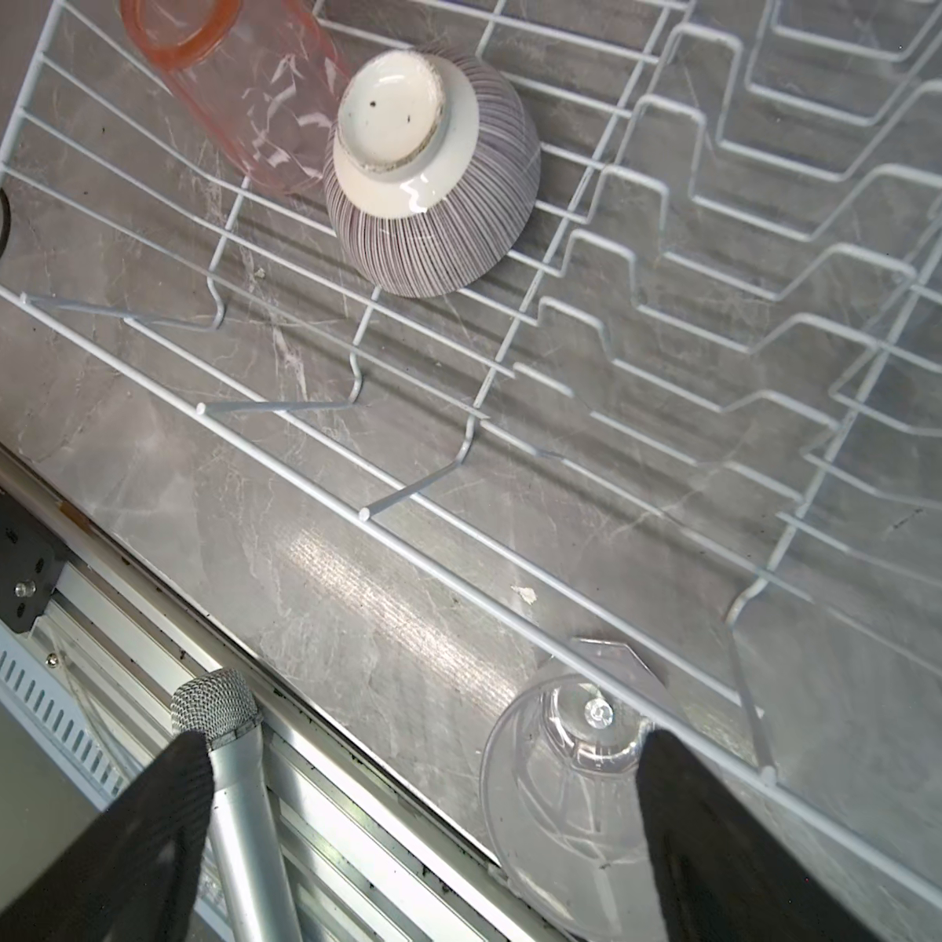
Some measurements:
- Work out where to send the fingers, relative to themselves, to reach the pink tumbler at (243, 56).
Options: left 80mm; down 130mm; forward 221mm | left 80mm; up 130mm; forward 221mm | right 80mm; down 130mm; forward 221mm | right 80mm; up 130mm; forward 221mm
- left 80mm; up 130mm; forward 221mm
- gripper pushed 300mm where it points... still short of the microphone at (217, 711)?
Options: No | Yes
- No
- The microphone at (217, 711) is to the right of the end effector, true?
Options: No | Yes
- No
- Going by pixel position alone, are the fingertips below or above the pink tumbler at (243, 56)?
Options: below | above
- below
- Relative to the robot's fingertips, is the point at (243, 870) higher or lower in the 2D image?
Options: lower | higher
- lower
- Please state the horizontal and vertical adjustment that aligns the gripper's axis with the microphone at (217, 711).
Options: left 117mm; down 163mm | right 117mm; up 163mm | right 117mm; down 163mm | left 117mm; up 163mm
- left 117mm; down 163mm
